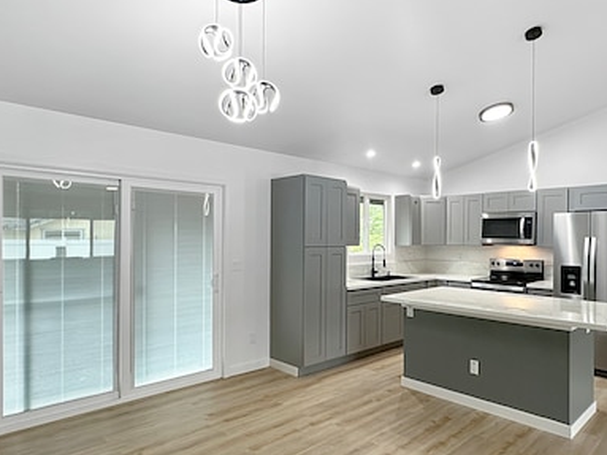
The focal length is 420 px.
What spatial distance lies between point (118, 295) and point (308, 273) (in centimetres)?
180

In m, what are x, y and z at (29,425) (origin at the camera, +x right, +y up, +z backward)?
(-2.10, -1.57, -3.69)

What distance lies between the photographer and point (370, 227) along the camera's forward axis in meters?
6.53

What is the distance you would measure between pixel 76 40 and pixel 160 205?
5.62ft

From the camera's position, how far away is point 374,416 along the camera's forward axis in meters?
3.47

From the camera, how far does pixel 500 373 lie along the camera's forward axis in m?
3.31

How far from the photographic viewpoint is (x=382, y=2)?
2.93m

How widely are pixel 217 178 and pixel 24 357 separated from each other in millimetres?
2238

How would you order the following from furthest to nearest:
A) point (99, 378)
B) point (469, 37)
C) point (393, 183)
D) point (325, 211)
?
point (393, 183) → point (325, 211) → point (99, 378) → point (469, 37)

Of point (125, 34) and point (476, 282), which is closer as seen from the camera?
point (125, 34)

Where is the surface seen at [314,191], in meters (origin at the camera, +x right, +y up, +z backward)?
(0.16, 0.40, -4.76)

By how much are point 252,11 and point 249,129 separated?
1640mm

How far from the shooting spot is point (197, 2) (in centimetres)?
278

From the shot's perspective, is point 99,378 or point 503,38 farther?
point 99,378

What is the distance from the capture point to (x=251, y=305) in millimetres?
4959

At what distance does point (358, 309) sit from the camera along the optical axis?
203 inches

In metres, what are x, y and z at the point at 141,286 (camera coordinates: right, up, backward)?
(-1.49, -0.57, -4.34)

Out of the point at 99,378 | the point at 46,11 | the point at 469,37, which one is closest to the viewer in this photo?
the point at 46,11

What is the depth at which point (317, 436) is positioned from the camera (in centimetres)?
318

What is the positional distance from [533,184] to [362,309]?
2722 millimetres

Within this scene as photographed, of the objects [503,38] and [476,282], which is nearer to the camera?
[503,38]

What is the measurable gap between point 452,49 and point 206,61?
79.5 inches

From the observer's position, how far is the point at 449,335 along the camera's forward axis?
373cm
